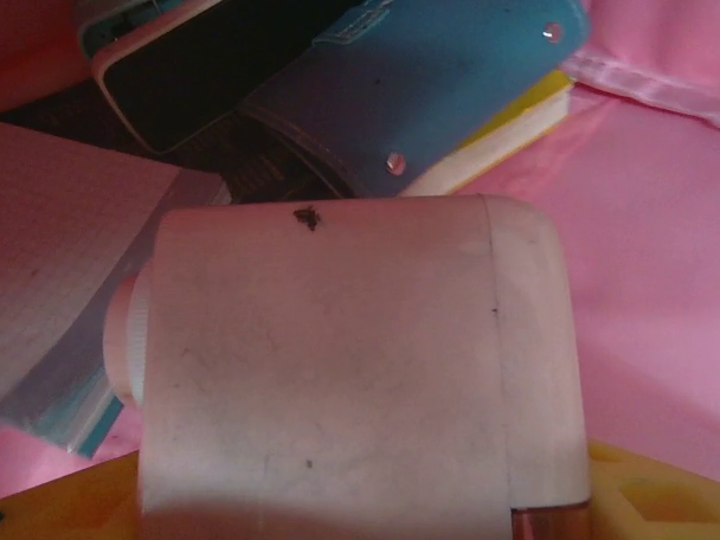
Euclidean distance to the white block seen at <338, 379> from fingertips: 3.7 centimetres
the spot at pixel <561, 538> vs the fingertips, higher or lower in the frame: lower
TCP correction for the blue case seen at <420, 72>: right 1.8 centimetres / up 6.8 centimetres
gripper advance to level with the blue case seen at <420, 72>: 10.5 centimetres
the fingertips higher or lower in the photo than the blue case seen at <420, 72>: lower
